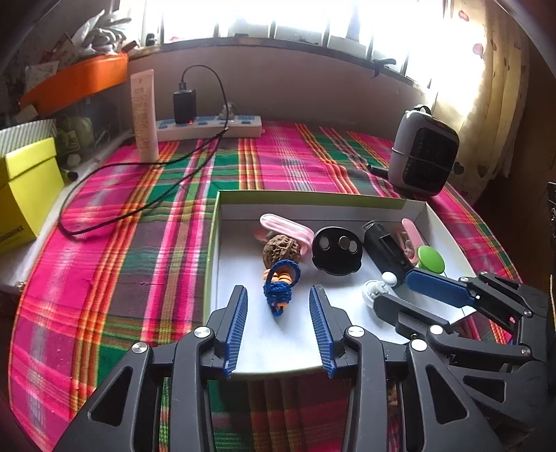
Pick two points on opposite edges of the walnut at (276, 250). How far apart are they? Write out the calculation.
Real size ≈ 2.8 cm
Endpoints: (262, 253), (299, 246)
Apparent size = √((299 - 262)² + (253 - 246)²) = 38 px
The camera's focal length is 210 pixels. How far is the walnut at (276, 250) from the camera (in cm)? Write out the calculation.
Distance from the camera = focal length · real size / apparent size = 210 · 2.8 / 38 = 15.5 cm
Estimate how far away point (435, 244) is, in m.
0.203
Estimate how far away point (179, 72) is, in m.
0.364
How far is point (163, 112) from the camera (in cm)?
42.3
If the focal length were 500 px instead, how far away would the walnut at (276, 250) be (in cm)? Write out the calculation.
Distance from the camera = focal length · real size / apparent size = 500 · 2.8 / 38 = 36.8 cm
